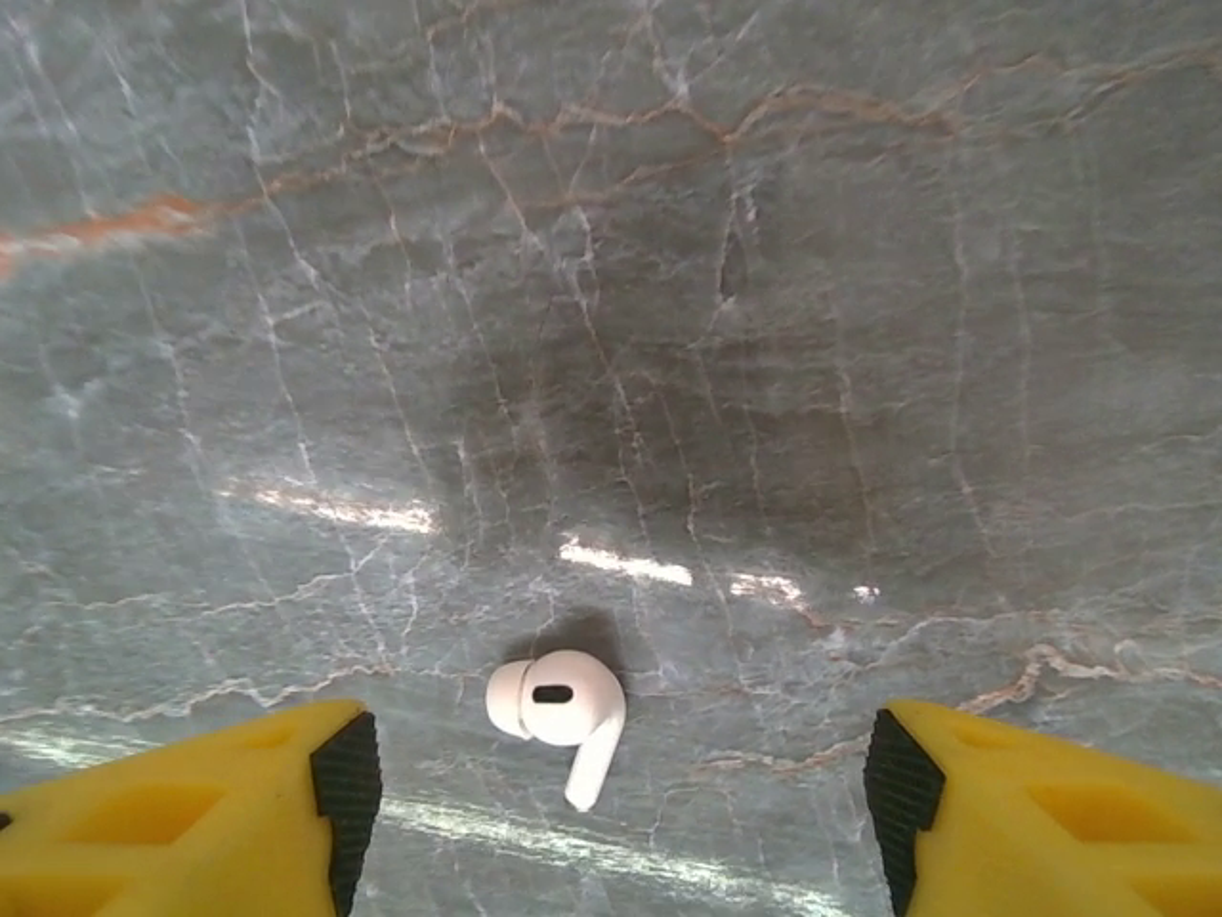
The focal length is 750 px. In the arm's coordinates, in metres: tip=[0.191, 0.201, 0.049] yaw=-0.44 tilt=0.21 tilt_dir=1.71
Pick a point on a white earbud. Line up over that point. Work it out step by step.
White earbud: pixel (562, 698)
Spot straight below the gripper: (644, 602)
Offset right in the image ≈ -0.012 m
Offset up in the image ≈ -0.010 m
Image right, in the arm's axes = (cos(yaw), sin(yaw)) = (cos(-0.44), sin(-0.44)) = (0.905, -0.426)
Image up, in the arm's axes = (-sin(yaw), cos(yaw)) = (0.426, 0.905)
Move = offset right × image right + offset up × image up = -0.012 × (0.905, -0.426) + (-0.010) × (0.426, 0.905) = (-0.015, -0.004) m
Target = tip + move = (0.191, 0.201) + (-0.015, -0.004) = (0.176, 0.197) m
Length of the move = √((-0.015)² + (-0.004)²) = 0.016 m
Already lined up (within 0.02 m)? 0.016 < 0.02, so yes
